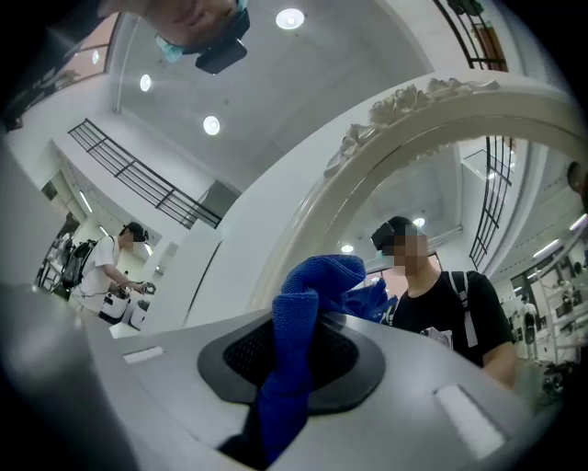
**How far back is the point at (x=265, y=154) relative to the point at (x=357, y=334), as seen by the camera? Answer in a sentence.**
The camera's distance to the point at (x=265, y=154) is greater than its distance to the point at (x=357, y=334) by 3.60 m.

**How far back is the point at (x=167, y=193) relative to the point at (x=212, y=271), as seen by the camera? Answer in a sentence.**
The camera's distance to the point at (x=167, y=193) is greater than its distance to the point at (x=212, y=271) by 1.92 m.

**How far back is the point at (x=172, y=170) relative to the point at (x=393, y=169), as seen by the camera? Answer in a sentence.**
The camera's distance to the point at (x=172, y=170) is greater than its distance to the point at (x=393, y=169) by 2.77 m.

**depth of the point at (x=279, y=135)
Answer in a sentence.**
The point at (x=279, y=135) appears at a camera distance of 3.21 m.

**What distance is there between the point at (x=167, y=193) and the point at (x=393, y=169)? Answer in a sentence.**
The point at (x=167, y=193) and the point at (x=393, y=169) are 4.35 m apart.

